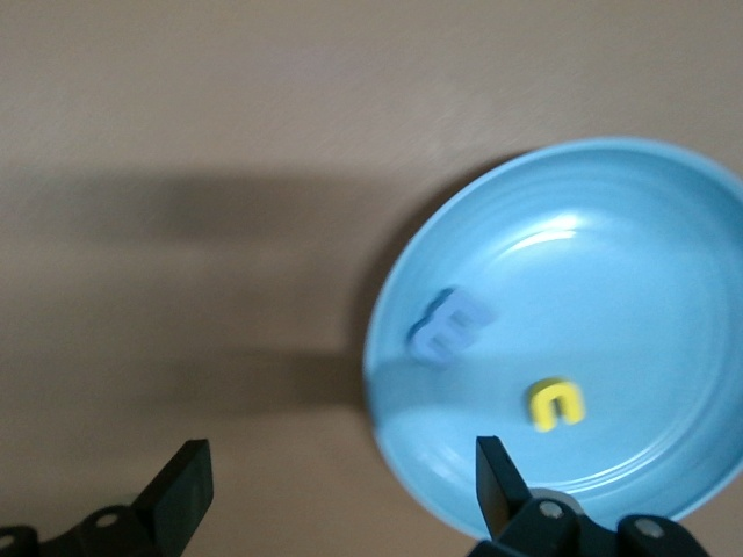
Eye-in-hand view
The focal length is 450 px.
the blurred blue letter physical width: 3.7 cm.
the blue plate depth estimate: 21.6 cm.
